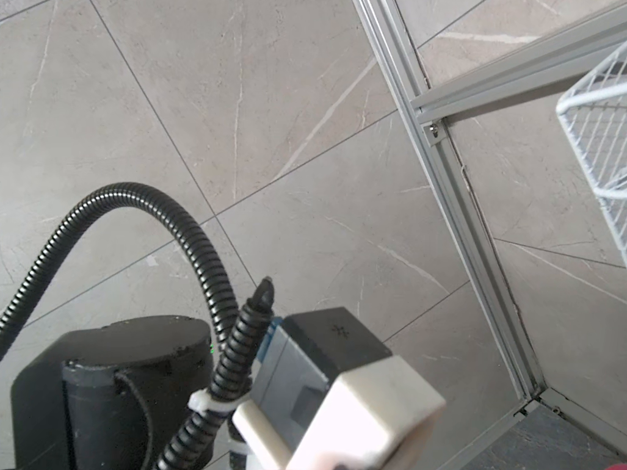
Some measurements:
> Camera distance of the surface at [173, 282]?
0.50 m.
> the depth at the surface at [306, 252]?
0.52 m.
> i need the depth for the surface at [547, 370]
0.55 m.
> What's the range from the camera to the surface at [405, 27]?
0.49 m.
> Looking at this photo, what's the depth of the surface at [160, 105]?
0.48 m.
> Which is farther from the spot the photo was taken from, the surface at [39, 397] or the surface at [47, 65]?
The surface at [47, 65].
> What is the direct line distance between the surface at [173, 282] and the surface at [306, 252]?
0.16 m.
